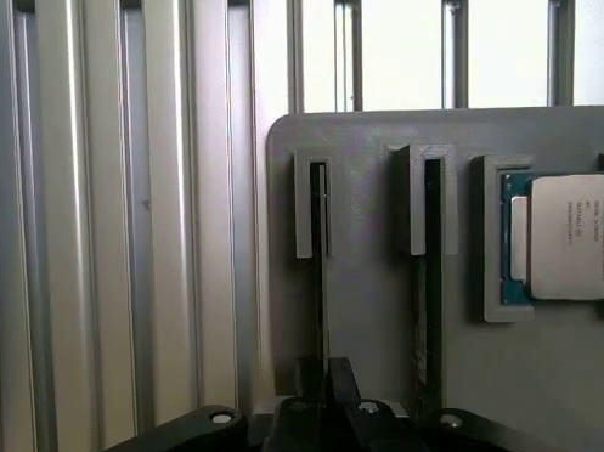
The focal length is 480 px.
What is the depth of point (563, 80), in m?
0.180
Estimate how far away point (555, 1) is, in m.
0.180
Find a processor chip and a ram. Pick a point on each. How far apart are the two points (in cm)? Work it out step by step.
Processor chip: pixel (583, 237), depth ≈ 15.8 cm
Ram: pixel (321, 260), depth ≈ 16.0 cm
Offset in the image plane ≈ 8.8 cm
Depth offset = 16.0 − 15.8 = 0.2 cm
Total distance = √(offset in the image plane² + depth offset²) = √(8.8² + 0.2²) = 8.8 cm
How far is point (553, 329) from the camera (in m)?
0.175
